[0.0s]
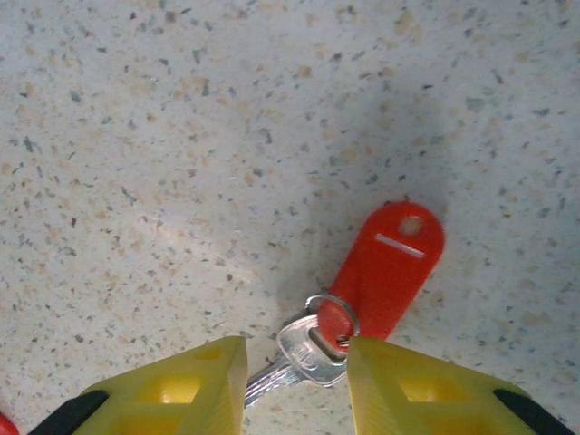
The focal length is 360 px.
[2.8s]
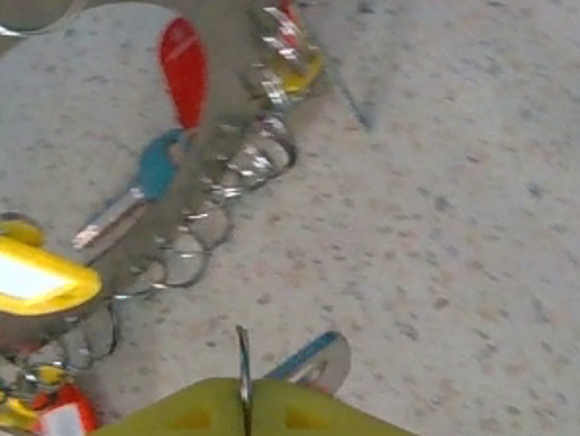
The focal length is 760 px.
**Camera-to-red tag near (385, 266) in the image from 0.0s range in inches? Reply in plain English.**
I'd estimate 3.7 in.

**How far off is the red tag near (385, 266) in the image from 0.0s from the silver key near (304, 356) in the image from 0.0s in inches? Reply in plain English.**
1.7 in or so.

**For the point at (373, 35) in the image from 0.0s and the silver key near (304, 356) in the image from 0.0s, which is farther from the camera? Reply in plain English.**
The silver key near (304, 356) in the image from 0.0s is the farther one.

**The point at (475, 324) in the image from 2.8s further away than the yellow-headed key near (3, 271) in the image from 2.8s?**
yep

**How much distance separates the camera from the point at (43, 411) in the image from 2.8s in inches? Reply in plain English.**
Maybe 9.2 in.

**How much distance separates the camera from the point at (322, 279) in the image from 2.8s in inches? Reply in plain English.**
It's 9.2 in away.

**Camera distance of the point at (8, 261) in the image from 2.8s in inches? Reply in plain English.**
5.7 in.

